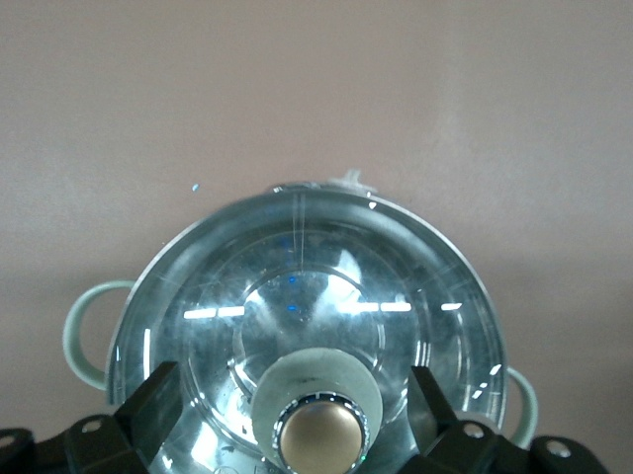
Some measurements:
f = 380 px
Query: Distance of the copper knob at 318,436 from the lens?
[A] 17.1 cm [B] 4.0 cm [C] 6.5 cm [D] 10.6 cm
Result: A
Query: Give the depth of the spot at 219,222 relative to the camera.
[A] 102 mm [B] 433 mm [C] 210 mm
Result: C
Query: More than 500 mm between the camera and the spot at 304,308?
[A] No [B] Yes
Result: A
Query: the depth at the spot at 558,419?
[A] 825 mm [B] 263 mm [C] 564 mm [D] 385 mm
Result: D
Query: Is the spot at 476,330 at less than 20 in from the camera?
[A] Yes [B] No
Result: A
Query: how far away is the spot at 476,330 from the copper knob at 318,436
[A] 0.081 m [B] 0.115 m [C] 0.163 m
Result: B
